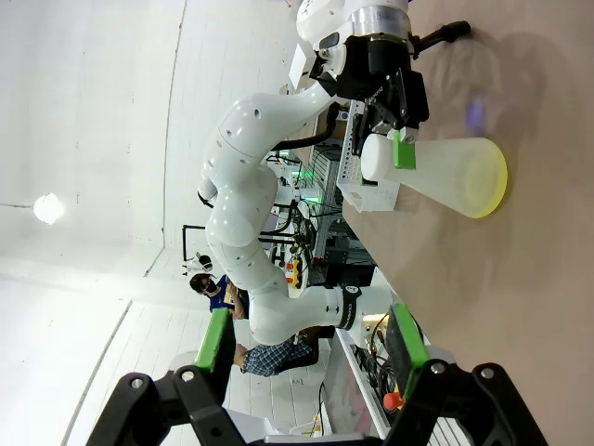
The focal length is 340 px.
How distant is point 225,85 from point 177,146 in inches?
39.67

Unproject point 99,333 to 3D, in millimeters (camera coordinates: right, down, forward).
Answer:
(-2008, 1063, 2842)

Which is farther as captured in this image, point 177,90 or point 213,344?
point 177,90

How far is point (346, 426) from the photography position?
3.157ft

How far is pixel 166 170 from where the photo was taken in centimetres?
419.6

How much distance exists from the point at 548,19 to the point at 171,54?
4.34 meters

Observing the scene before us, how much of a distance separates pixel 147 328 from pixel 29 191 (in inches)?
114.23

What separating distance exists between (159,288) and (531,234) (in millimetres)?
4051

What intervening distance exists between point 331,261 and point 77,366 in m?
2.43

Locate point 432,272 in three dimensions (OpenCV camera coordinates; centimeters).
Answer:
(21.3, 7.3, 50.8)

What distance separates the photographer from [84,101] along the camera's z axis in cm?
357.8

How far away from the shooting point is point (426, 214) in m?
0.54

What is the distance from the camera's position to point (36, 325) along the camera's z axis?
8.488ft

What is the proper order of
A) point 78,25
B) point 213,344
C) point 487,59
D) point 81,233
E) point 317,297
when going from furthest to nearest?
point 81,233, point 78,25, point 317,297, point 487,59, point 213,344

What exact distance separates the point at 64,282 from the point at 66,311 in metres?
0.63

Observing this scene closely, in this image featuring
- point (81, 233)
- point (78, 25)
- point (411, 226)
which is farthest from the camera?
point (81, 233)

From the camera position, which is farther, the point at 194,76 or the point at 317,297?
the point at 194,76

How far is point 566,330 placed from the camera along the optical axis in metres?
0.24

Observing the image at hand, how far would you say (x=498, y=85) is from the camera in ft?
1.19

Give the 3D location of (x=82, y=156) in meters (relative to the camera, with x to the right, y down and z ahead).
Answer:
(-2.954, -0.961, 3.824)

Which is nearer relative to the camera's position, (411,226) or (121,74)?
(411,226)

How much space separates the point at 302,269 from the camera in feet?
7.05

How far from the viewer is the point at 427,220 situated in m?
0.54
